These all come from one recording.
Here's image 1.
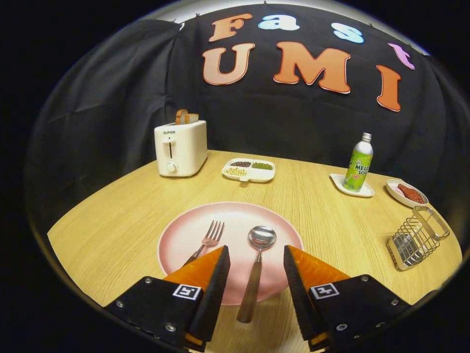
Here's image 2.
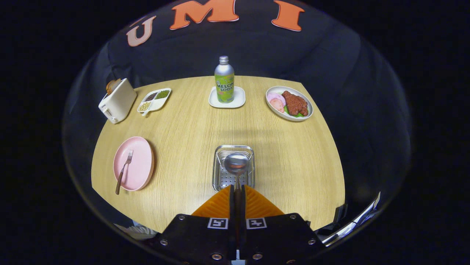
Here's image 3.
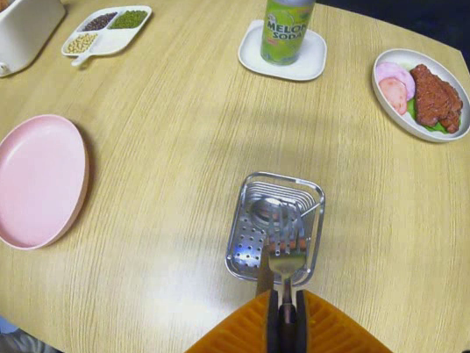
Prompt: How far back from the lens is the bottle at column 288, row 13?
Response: It's 29.4 cm away.

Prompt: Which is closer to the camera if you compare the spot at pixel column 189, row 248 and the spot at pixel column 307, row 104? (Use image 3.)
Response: It looks like the spot at pixel column 189, row 248 is nearer.

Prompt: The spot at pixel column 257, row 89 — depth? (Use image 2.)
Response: About 48.6 cm from the camera.

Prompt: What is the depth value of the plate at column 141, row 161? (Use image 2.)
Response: Maybe 28.1 cm.

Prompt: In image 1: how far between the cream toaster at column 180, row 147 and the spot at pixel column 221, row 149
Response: roughly 47.0 cm

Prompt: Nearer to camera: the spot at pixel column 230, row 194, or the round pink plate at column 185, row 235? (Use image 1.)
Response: The round pink plate at column 185, row 235, it seems.

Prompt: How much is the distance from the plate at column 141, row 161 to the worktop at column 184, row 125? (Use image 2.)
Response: Around 20.5 cm.

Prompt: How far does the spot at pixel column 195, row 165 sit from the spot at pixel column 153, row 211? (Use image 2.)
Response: I'd say 21.7 cm.

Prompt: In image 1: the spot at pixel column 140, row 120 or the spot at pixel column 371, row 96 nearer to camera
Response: Looks like the spot at pixel column 371, row 96.

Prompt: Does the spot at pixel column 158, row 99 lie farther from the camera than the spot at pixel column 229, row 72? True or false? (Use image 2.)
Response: True.

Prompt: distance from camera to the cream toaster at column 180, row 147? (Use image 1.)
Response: That's 41.9 cm.

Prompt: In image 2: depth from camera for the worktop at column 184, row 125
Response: 37.1 cm, roughly.

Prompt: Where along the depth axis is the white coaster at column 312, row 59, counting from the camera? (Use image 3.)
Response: The depth is 41.0 cm.

